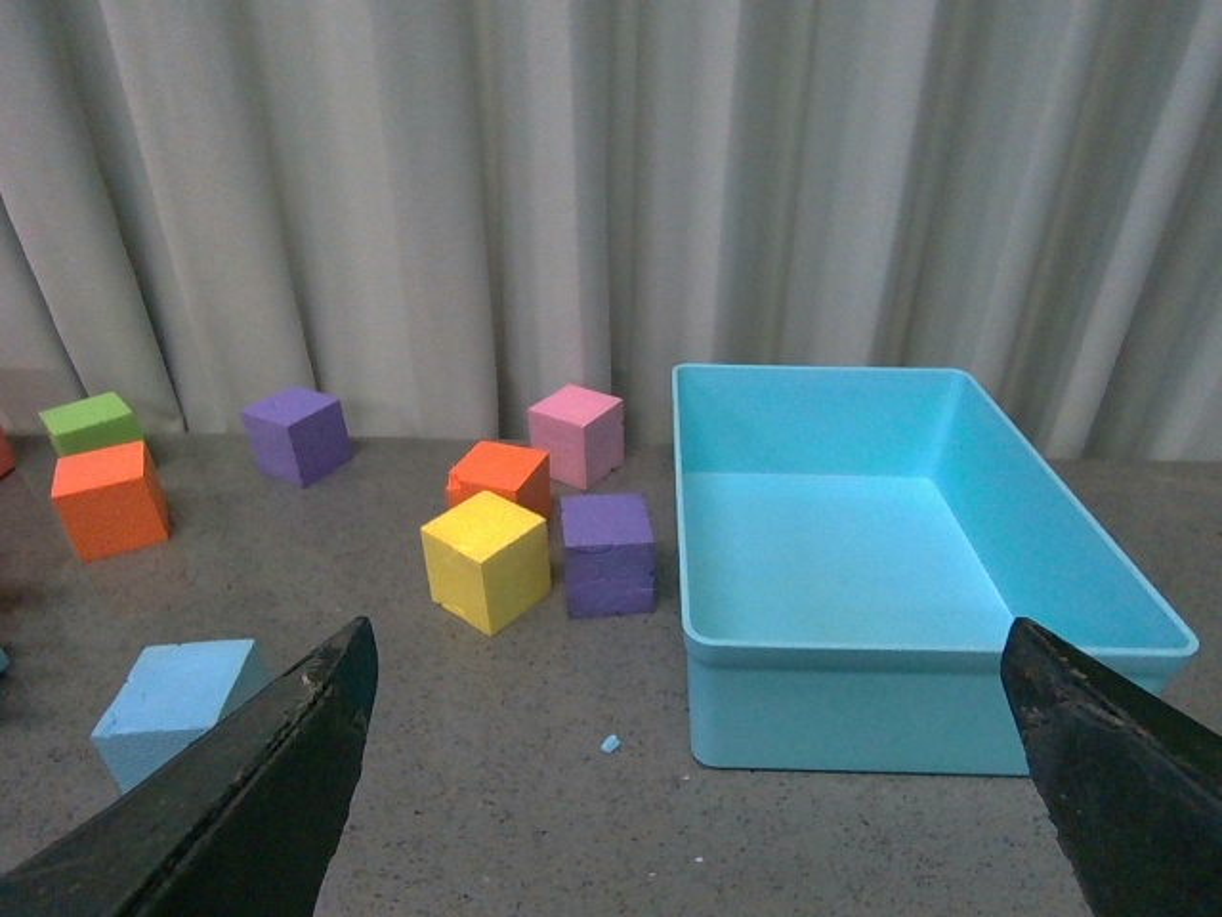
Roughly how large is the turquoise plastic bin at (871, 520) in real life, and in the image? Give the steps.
Real size: about 27.9 cm
Edges: (681, 566), (1141, 574)
Size in the image = sqrt((1141 - 681)^2 + (574 - 566)^2) = 460 px
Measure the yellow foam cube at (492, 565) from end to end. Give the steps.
Real size: about 8.3 cm
Edges: (455, 509), (524, 612)
Size in the image = sqrt((524 - 455)^2 + (612 - 509)^2) = 124 px
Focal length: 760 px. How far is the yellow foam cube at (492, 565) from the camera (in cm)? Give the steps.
Depth = focal length * real size / size in the image = 760 * 8.3 / 124 = 50.9 cm
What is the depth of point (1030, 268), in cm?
64.5
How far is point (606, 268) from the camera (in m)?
0.67
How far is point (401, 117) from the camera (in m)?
0.58
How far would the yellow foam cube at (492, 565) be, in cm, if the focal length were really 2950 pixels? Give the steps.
Depth = focal length * real size / size in the image = 2950 * 8.3 / 124 = 197.5 cm
